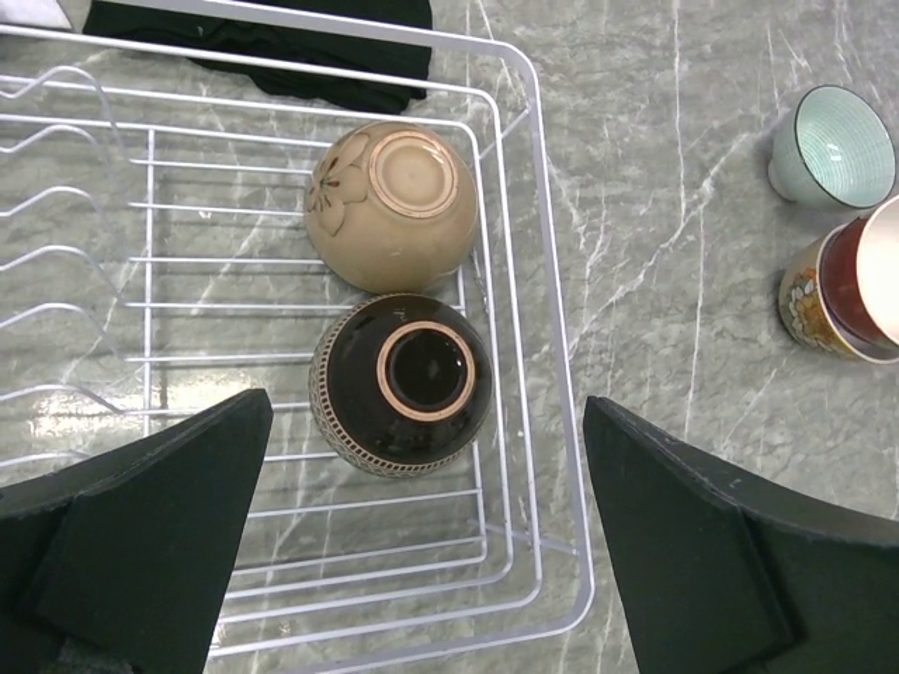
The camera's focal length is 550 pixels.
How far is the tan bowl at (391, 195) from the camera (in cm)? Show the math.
Actual size: about 10.3 cm
Opposite edges: (305, 207), (476, 207)
Size in the image = 476 - 305 = 171 px
Distance from the camera = focal length * actual size / size in the image = 550 * 10.3 / 171 = 33.1 cm
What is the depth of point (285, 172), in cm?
37.0
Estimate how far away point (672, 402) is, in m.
0.430
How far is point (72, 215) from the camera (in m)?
0.328
